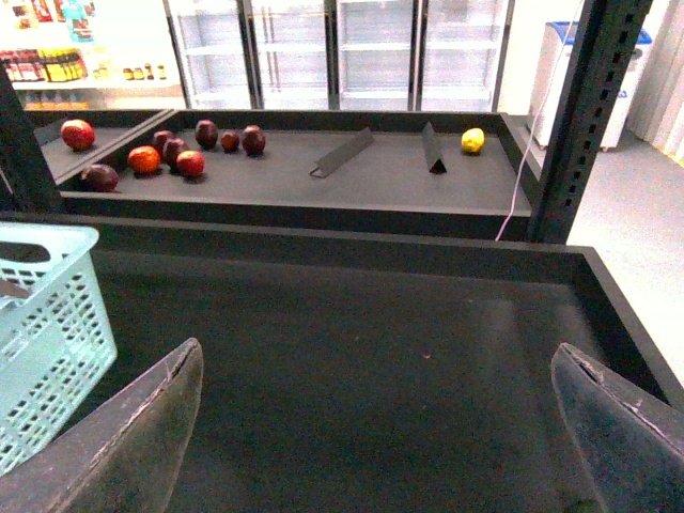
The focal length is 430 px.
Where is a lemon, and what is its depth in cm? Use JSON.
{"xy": [472, 138], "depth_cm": 129.4}
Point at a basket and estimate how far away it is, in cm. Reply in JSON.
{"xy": [49, 322], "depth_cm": 45.7}
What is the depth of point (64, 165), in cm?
134.4
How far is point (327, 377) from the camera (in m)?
0.606
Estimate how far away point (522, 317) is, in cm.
70.5
